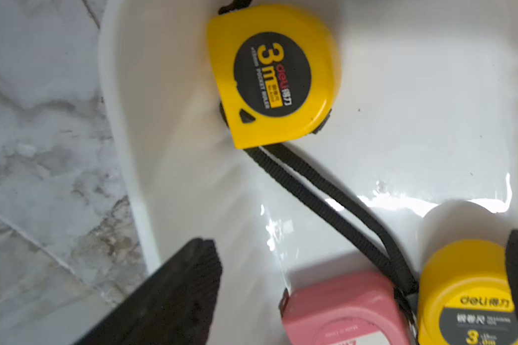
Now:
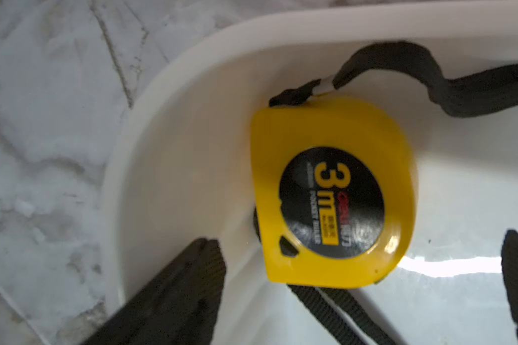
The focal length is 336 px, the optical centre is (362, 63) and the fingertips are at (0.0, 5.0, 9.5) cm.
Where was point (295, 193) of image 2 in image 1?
[245, 73]
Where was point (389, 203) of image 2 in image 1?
[314, 66]
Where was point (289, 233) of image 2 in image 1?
[246, 105]
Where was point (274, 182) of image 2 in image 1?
[229, 69]
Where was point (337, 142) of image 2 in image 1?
[271, 27]
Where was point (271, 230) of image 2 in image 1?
[232, 106]
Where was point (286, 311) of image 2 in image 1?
[258, 186]
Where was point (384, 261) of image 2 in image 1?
[318, 110]
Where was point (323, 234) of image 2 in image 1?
[271, 99]
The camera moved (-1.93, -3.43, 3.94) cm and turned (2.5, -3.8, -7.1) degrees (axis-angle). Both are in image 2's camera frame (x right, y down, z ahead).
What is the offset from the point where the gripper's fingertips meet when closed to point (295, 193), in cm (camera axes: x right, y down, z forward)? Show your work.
Match in image 1: (245, 73)
Lens distortion: small
Corrected for the turn = (245, 73) rotated by (-2.5, 3.8, 7.1) degrees = (268, 74)
Shift in y = 74 - 193 = -119 px
Pixels from centre = 74 - 63 = 11 px
Depth = (focal length × move down - pixels from centre × move ahead) / shift = (336 × (-3.43) - 11 × 3.94) / (-119) = (-1152.48 - 43.34) / (-119) = -1195.82 / (-119) = 10.0 cm
Right of the camera ≈ -2.0 cm
Down from the camera ≈ 3.6 cm
Offset = (right, down, depth) - fingertips = (-2.0, 3.6, 10.0) - (0.0, 5.0, 9.5) = (-2.0, -1.4, 0.5) cm
Between the fingers? maybe
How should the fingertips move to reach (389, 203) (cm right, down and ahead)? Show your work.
Match in image 1: (314, 66)
Lens distortion: small
Corrected for the turn = (314, 66) rotated by (-2.5, 3.8, 7.1) degrees = (336, 76)
Shift in y = 76 - 203 = -127 px
Pixels from centre = 76 - 63 = 13 px
Depth = (focal length × move down - pixels from centre × move ahead) / shift = (336 × (-3.43) - 13 × 3.94) / (-127) = (-1152.48 - 51.22) / (-127) = -1203.7 / (-127) = 9.5 cm
Right of the camera ≈ 0.8 cm
Down from the camera ≈ 3.7 cm
Offset = (right, down, depth) - fingertips = (0.8, 3.7, 9.5) - (0.0, 5.0, 9.5) = (0.8, -1.3, 0.0) cm
Between the fingers? maybe
